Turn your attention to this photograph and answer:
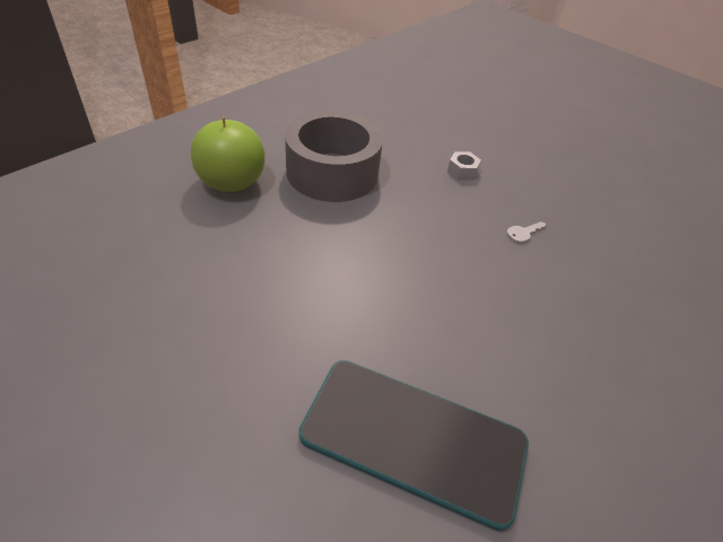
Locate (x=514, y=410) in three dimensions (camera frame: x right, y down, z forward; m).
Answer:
(0.117, 0.106, 0.385)

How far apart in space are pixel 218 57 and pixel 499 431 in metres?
2.655

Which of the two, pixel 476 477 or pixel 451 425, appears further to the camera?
pixel 451 425

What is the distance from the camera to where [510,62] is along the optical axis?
2.670 ft

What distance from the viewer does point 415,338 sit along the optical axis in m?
0.424

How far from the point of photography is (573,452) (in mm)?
365

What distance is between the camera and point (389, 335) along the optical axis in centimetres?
42.4

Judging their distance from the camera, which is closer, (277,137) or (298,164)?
(298,164)

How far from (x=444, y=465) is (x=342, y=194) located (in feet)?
0.968

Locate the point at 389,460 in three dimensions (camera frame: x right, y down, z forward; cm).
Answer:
(1.9, 12.8, 34.2)

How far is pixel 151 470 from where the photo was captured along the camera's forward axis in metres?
0.333

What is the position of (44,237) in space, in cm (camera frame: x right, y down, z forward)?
(-29.4, -3.1, 47.0)

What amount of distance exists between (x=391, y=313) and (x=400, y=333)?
0.88 inches

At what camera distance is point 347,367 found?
0.390 metres

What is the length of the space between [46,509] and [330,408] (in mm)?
186

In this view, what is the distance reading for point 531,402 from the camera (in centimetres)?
39.1

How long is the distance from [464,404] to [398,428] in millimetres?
60

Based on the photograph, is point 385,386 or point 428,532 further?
point 385,386

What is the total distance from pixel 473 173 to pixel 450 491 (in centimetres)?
36.3

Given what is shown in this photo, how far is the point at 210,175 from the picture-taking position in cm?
49.7

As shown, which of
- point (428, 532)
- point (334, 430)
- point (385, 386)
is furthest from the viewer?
point (385, 386)

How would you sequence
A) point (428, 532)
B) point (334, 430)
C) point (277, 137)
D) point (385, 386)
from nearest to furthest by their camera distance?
point (428, 532), point (334, 430), point (385, 386), point (277, 137)

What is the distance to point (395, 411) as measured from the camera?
0.367 meters
